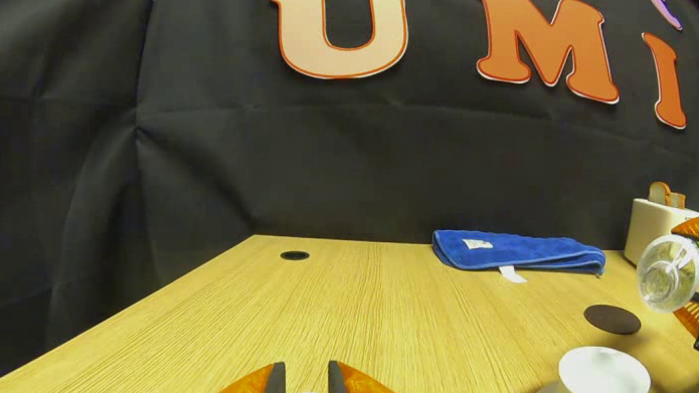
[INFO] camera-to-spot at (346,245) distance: 699 mm
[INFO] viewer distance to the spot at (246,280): 466 mm
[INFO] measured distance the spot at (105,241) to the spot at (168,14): 635 mm
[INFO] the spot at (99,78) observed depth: 466 mm
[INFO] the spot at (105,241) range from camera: 516 mm
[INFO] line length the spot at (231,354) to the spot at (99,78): 634 mm
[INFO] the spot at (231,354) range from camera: 252 mm
